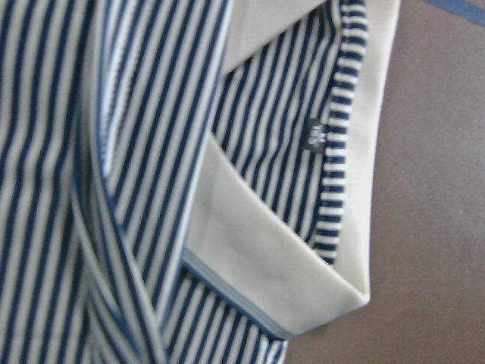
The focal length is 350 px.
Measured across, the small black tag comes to 0.01 m.
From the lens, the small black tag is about 0.16 m away.
